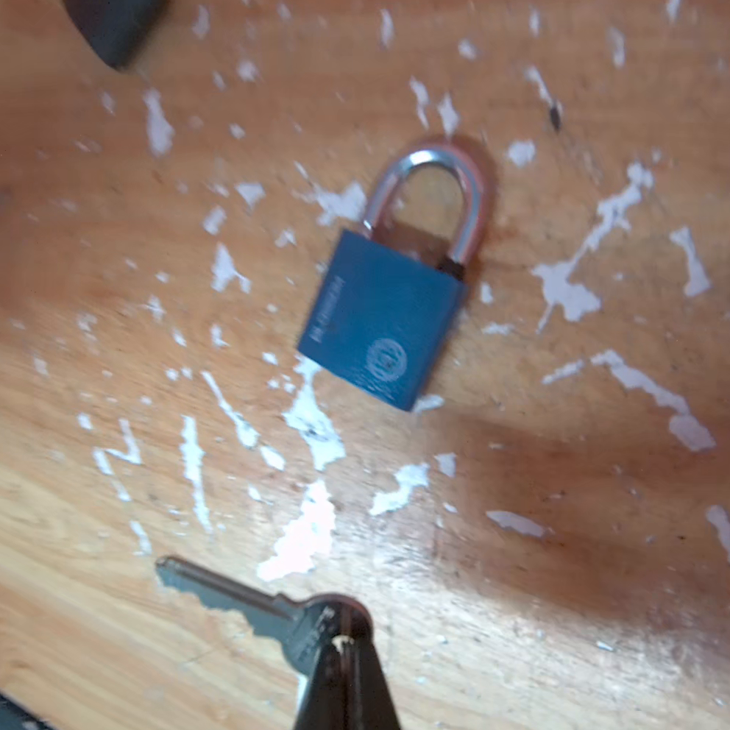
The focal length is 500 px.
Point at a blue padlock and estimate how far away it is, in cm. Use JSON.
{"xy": [385, 305], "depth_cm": 12.8}
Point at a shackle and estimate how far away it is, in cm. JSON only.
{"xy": [434, 151], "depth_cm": 12.8}
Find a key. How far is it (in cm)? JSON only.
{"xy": [302, 624], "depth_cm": 9.9}
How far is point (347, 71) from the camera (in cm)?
14.4
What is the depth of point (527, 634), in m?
0.13
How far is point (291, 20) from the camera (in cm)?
15.0
